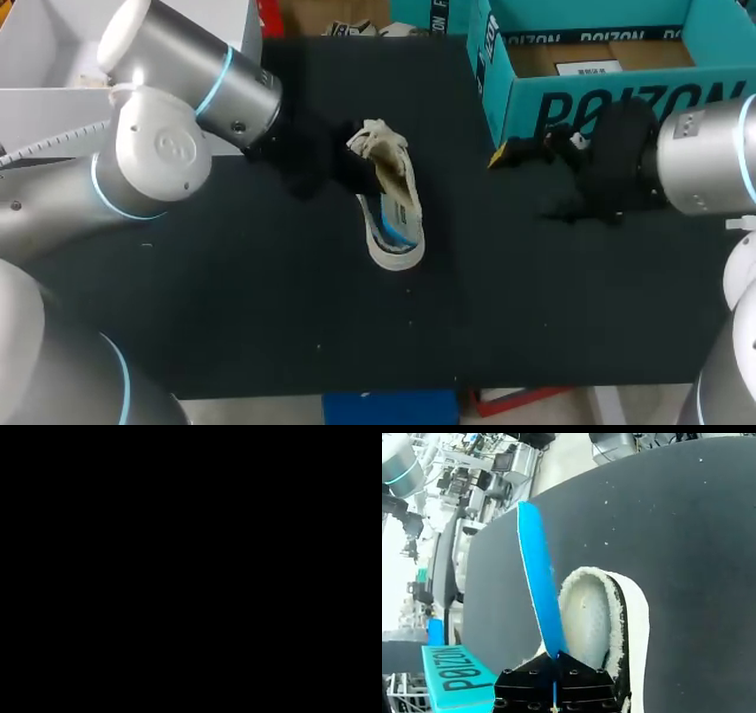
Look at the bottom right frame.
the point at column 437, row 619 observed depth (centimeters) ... 110.4
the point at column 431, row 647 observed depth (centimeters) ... 45.2
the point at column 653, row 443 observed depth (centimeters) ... 67.0
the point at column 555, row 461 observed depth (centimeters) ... 158.7
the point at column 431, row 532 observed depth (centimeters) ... 406.3
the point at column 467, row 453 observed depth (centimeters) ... 164.7
